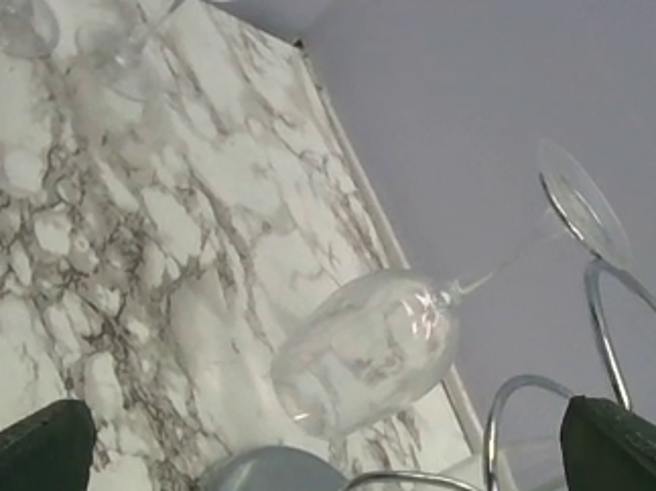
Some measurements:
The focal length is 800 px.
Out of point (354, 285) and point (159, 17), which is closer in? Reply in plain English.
Point (354, 285), I think.

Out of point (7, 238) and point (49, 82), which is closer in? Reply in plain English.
Point (7, 238), I think.

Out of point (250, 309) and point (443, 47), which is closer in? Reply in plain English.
Point (250, 309), I think.

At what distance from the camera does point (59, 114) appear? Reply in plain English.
Point (59, 114) sits about 50.9 cm away.

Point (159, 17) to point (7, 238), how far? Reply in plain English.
Approximately 30.3 cm.

